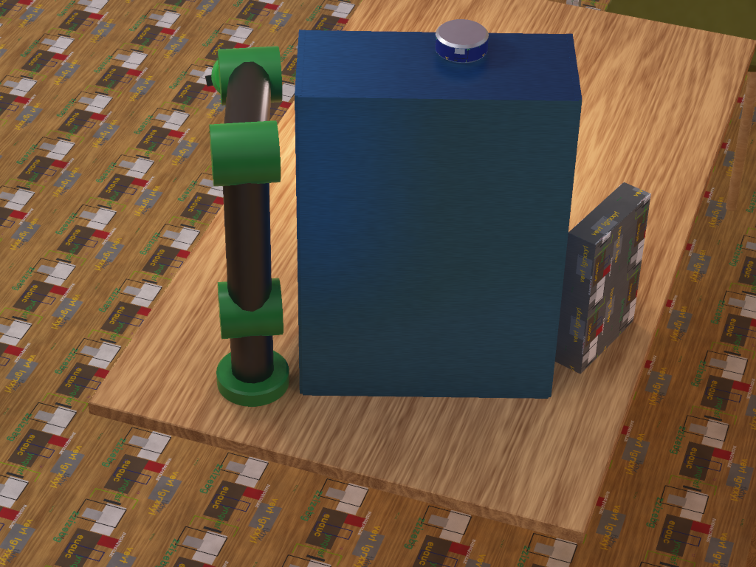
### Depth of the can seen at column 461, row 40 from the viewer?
The image puts the can seen at column 461, row 40 at a depth of 2.92m.

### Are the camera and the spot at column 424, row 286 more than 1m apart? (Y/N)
Y

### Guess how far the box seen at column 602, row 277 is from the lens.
From the lens, the box seen at column 602, row 277 is about 3.21m away.

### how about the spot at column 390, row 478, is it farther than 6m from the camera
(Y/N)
N

